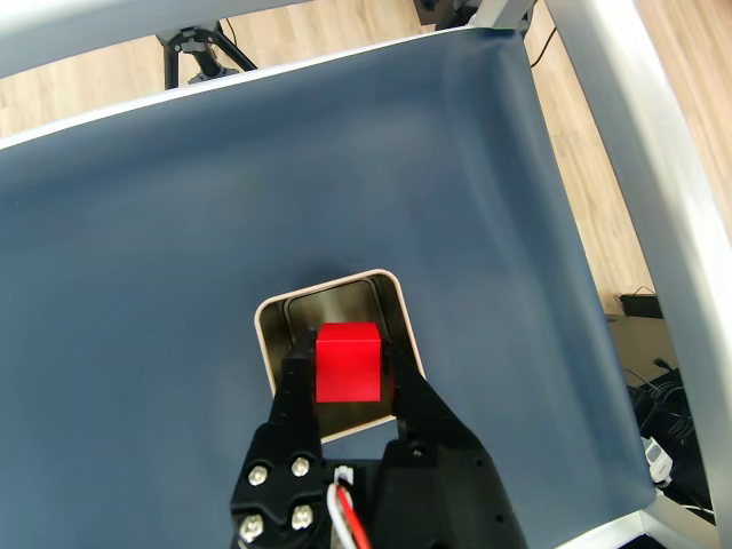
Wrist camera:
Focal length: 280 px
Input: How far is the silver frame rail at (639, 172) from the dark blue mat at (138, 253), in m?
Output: Straight line: 0.308 meters.
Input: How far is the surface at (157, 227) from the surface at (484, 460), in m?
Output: Straight line: 0.233 meters.
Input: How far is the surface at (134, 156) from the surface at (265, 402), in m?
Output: Straight line: 0.201 meters.
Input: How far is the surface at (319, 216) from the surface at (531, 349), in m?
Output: Straight line: 0.188 meters.
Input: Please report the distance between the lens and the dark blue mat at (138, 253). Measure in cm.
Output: Depth: 19.7 centimeters.
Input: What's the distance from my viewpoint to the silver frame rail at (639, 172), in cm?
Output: I'd estimate 14.6 centimeters.
